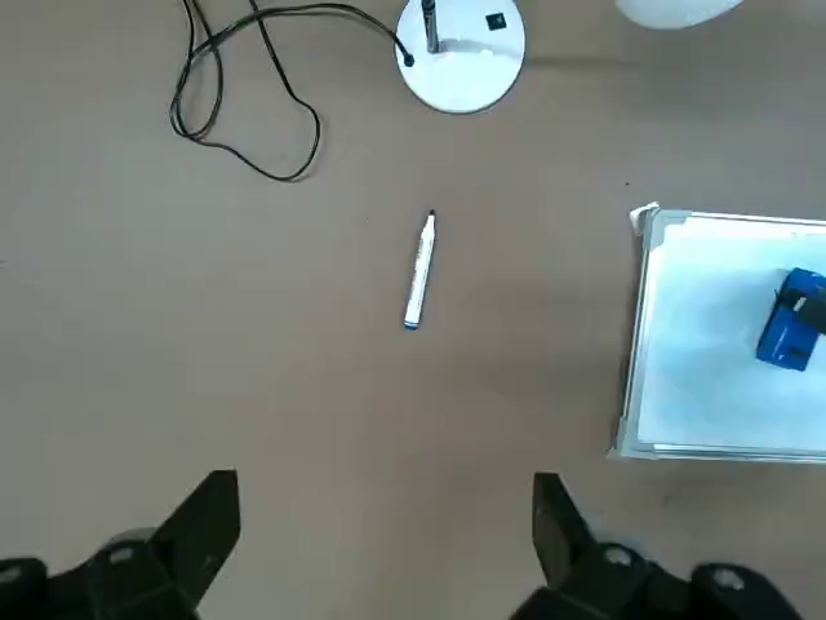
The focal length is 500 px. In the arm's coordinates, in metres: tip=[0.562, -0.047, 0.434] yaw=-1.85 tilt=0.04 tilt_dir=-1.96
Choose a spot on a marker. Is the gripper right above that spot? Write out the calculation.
Marker: at (429, 233)
Going straight down, the gripper lands at: (401, 312)
Offset right in the picture ~ 0.033 m
Offset up in the picture ~ 0.089 m
Picture right, in the arm's axes = (cos(yaw), sin(yaw)) = (cos(-1.85), sin(-1.85)) = (-0.276, -0.961)
Picture up, in the arm's axes = (-sin(yaw), cos(yaw)) = (0.961, -0.276)
Move = offset right * picture right + offset up * picture up = 0.033 * (-0.276, -0.961) + 0.089 * (0.961, -0.276) = (0.076, -0.056) m
Goal = tip + move = (0.562, -0.047) + (0.076, -0.056) = (0.638, -0.103) m
Length of the move = sqrt(0.076**2 + (-0.056)**2) = 0.094 m
Lined up (within 0.02 m)? 0.094 >= 0.02, so no
